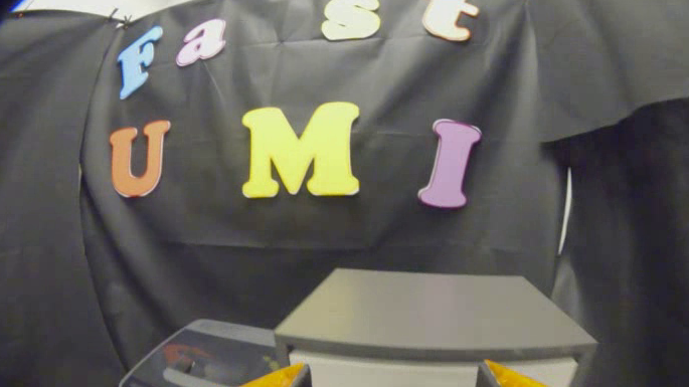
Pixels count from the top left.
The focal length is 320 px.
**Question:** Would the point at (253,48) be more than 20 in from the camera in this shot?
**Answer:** Yes.

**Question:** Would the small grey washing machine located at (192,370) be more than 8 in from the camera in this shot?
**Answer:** Yes.

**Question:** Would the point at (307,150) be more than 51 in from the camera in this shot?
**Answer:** No.

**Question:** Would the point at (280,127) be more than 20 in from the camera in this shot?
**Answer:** Yes.

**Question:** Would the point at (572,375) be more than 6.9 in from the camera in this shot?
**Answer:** Yes.

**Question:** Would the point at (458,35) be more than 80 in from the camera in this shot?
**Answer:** No.

